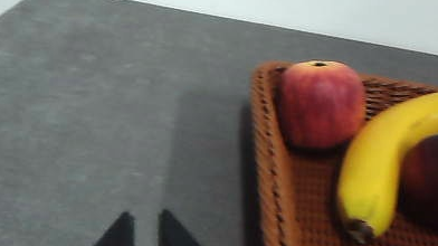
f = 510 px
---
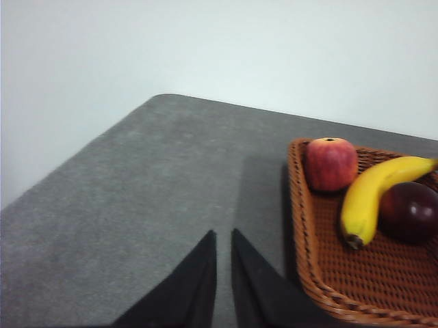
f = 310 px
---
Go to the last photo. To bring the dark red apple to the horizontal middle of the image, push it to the left.
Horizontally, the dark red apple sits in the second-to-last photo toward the right.
